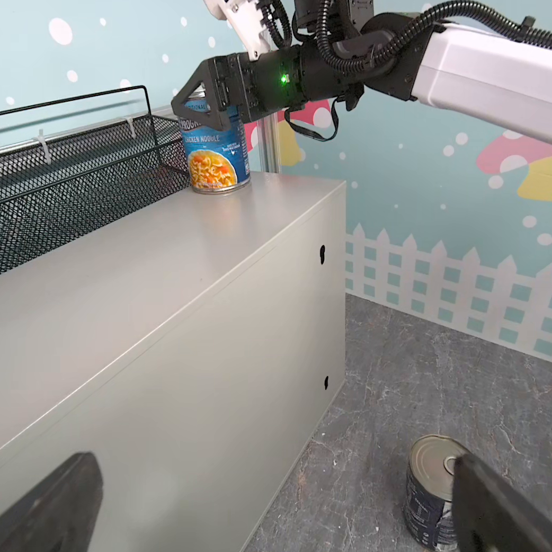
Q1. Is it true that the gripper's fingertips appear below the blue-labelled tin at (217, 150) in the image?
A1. yes

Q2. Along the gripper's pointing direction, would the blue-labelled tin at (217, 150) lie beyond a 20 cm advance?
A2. yes

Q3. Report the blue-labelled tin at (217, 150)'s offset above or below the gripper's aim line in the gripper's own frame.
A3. 1.6 cm up

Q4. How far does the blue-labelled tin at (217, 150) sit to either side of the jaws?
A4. 6.2 cm to the left

